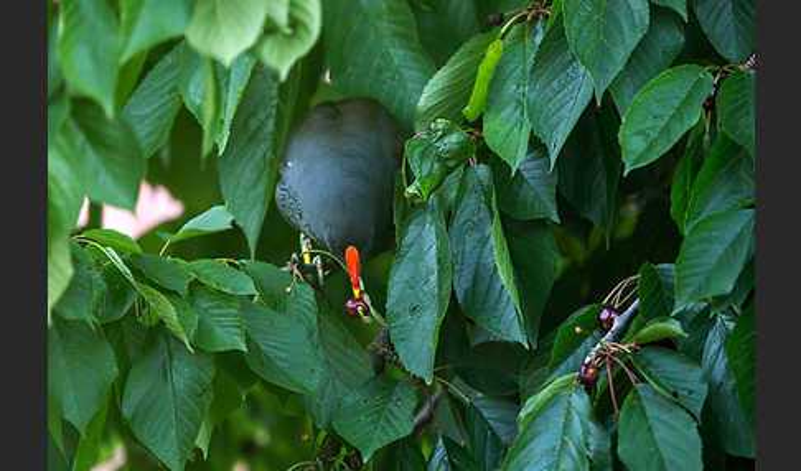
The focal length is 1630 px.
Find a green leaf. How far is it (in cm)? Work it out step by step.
Location: (251, 157)
Opposite edges: (251, 256), (261, 73)
Size in pixels = √((261 - 251)² + (256 - 73)²) = 183 px
Actual size ≈ 12.7 cm
Distance from the camera = focal length · actual size / size in pixels = 1630 · 12.7 / 183 = 113.1 cm
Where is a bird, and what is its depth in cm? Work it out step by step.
Location: (341, 175)
Opposite edges: (328, 251), (353, 97)
Size in pixels = √((353 - 328)² + (251 - 97)²) = 156 px
Actual size ≈ 11.6 cm
Distance from the camera = focal length · actual size / size in pixels = 1630 · 11.6 / 156 = 121.2 cm
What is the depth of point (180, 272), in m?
1.08
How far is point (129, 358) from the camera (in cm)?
112.0
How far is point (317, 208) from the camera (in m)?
1.21
